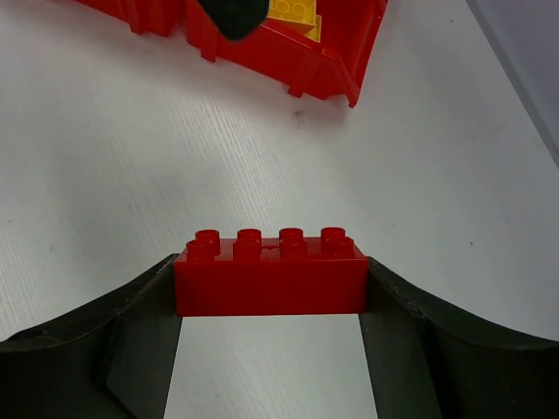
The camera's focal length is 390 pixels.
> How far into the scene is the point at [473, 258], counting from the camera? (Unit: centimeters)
It's 38.5 cm away.
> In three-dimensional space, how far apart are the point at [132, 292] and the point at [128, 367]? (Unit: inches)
Best guess: 0.8 in.
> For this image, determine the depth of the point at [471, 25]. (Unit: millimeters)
Roughly 447 mm.
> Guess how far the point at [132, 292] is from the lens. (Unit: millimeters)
Maybe 102 mm.
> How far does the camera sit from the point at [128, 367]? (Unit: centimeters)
About 8.8 cm.
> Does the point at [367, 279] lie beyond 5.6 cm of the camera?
Yes.
